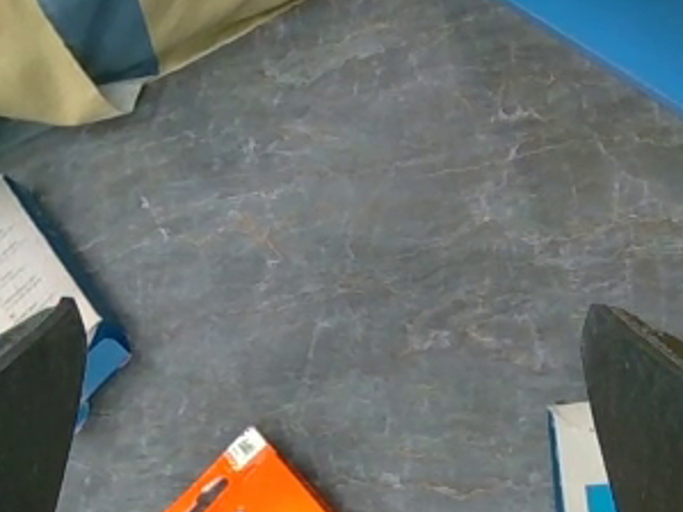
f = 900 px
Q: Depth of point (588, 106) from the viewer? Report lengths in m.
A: 0.544 m
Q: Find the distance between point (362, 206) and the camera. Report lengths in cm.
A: 57.9 cm
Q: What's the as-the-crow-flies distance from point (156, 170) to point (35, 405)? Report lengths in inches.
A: 22.0 in
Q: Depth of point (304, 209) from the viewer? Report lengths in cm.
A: 59.7 cm
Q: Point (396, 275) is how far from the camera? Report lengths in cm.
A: 54.8 cm
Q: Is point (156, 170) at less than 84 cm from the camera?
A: yes
